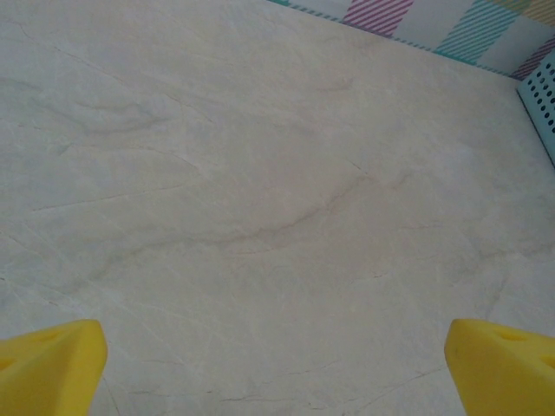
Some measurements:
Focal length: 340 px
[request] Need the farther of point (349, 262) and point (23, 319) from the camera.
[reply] Point (349, 262)
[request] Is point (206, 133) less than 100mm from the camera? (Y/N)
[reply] N
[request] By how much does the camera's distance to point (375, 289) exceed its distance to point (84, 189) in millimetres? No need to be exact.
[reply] Approx. 39mm
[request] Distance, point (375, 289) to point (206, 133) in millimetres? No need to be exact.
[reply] Approx. 196mm
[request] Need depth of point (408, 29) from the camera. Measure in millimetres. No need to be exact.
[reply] Approx. 522mm
